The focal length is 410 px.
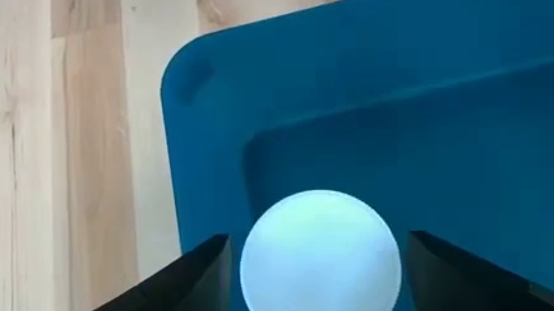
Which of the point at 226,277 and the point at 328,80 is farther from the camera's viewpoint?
the point at 328,80

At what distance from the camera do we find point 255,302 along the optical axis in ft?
0.366

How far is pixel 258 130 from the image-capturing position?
203 mm

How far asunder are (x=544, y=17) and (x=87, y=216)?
0.732ft

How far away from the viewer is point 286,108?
7.70 inches

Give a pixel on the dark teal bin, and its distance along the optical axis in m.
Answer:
[479, 112], 0.192 m

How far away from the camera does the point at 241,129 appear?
0.197m

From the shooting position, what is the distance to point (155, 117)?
21.6cm

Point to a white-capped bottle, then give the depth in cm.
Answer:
[319,269], 11.2 cm

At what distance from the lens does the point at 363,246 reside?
0.112 metres

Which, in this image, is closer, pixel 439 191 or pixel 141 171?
pixel 439 191

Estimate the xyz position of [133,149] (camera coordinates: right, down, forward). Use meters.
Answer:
(-0.073, -0.003, 0.212)

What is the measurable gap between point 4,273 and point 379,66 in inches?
8.07

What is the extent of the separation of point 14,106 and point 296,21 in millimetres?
178

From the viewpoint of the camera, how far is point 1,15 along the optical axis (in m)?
0.259

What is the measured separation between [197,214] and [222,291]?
0.153 ft

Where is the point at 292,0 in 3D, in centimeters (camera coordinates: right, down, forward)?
(0.9, -8.3, 22.7)

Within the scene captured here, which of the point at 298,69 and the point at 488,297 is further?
the point at 298,69

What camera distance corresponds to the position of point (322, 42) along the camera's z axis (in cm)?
16.0
